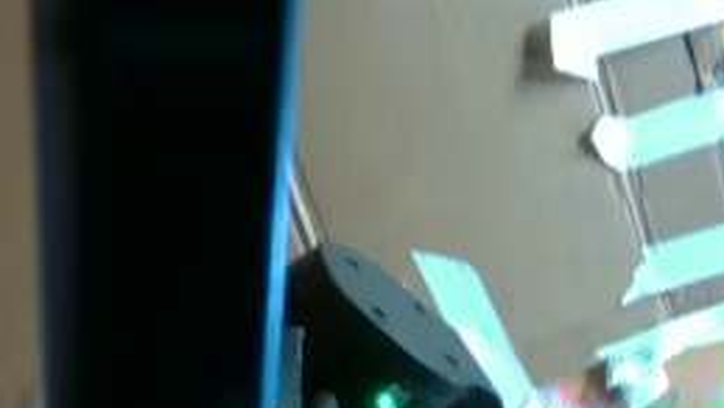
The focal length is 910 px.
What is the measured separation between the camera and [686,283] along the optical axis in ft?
3.351

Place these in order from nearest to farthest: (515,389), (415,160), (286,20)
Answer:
(286,20)
(415,160)
(515,389)

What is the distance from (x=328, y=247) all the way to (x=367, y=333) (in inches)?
1.28

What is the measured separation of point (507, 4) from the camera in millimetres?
932

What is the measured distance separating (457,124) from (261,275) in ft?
2.937

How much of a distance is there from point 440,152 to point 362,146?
78mm

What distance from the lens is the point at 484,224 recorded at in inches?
37.86

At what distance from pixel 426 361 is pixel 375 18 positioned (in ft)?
2.279

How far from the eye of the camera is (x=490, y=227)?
0.964m

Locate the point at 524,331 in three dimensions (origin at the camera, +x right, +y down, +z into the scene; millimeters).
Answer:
(163, 135, 992)

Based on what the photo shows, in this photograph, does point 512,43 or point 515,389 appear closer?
point 512,43

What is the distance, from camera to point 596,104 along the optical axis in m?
0.967

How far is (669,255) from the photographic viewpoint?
1011 mm

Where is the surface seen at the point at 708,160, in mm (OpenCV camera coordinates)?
(332, -37, 1003)

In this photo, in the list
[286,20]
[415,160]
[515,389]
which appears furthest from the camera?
[515,389]

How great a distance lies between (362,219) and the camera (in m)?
0.931

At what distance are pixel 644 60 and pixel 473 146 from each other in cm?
17.8

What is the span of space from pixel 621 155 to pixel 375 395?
0.783 meters

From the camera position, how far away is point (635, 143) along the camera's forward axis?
0.983m

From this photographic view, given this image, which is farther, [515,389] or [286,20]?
[515,389]

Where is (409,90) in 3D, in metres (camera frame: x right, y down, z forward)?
(0.040, -0.106, 0.923)

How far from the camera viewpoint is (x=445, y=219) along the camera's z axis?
951 mm
